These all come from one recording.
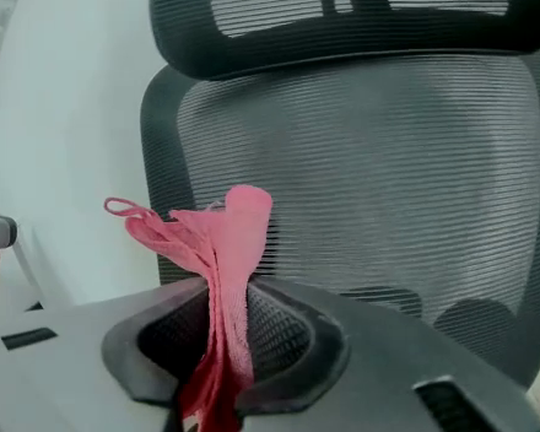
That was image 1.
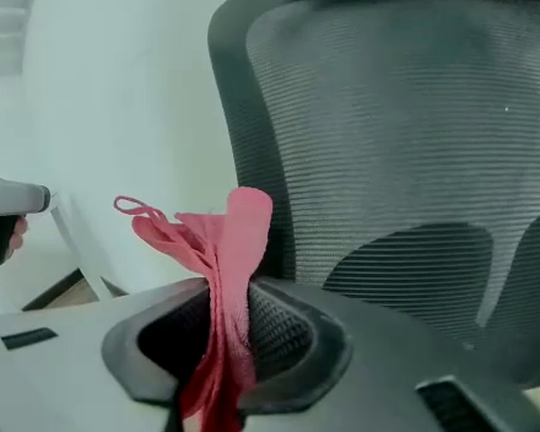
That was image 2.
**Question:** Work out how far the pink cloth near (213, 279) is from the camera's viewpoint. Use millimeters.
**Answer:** Somewhere near 94 millimetres.

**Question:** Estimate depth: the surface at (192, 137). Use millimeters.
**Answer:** The surface at (192, 137) sits about 285 millimetres away.

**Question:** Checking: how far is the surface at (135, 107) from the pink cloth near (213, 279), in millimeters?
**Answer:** Looks like 402 millimetres.

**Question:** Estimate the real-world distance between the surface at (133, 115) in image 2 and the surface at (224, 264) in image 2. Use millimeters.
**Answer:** My estimate is 404 millimetres.

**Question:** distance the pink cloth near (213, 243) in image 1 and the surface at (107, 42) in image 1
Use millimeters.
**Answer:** It comes to 449 millimetres.

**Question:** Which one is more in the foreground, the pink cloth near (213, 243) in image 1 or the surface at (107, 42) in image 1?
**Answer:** the pink cloth near (213, 243) in image 1

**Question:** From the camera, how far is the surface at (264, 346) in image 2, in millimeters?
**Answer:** Around 92 millimetres.

